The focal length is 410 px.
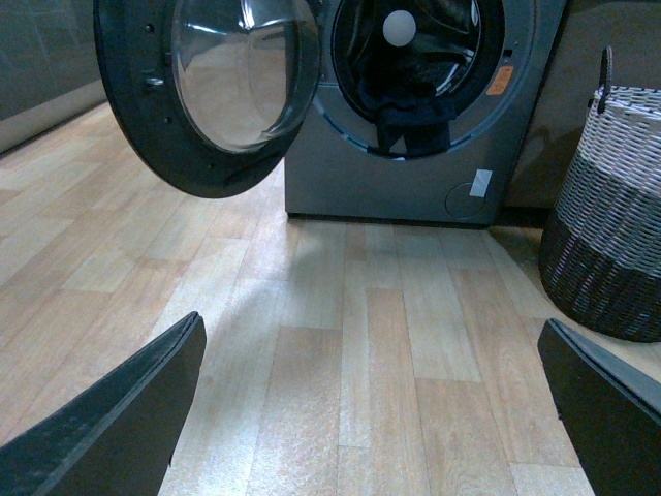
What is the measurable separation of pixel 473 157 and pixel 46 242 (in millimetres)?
1110

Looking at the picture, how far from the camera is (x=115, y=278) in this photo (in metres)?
0.946

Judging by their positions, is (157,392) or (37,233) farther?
(37,233)

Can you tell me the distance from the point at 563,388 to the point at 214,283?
92.1 cm

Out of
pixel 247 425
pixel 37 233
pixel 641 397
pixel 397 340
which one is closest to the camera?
pixel 641 397

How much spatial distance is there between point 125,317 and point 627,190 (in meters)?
1.016

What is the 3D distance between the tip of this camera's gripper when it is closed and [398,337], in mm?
772

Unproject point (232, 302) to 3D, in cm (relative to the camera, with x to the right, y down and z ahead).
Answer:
(-21.3, 10.5, 90.4)

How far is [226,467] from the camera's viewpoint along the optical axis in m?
0.597

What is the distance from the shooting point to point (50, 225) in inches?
43.75

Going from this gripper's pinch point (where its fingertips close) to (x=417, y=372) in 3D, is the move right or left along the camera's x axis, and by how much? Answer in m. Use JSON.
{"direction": "right", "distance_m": 0.154}

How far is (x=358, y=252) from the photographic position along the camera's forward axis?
109.0 centimetres

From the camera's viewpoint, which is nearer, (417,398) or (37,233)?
(417,398)

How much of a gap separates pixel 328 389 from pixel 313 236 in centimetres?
50.9

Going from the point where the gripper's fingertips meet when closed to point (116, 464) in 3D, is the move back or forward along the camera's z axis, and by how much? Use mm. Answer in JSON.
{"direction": "back", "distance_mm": 34}

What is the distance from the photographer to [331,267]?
3.388 feet

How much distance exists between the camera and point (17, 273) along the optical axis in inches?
37.03

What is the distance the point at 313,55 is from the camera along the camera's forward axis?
2.665 ft

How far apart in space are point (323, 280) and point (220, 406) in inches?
15.50

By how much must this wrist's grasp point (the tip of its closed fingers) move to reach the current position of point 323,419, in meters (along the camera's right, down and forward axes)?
(-0.021, 0.253, 0.575)

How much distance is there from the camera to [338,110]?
97.9 cm

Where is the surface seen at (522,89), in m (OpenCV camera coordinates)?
(0.438, -0.376, 0.933)

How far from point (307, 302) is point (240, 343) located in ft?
0.598

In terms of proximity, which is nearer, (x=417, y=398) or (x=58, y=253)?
(x=417, y=398)

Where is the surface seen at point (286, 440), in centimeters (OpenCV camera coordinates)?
(-6.8, 29.0, 63.8)

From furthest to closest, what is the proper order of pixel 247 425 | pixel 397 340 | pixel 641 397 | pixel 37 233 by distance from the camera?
pixel 37 233 → pixel 397 340 → pixel 247 425 → pixel 641 397

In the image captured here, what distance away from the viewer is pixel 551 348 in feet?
0.318
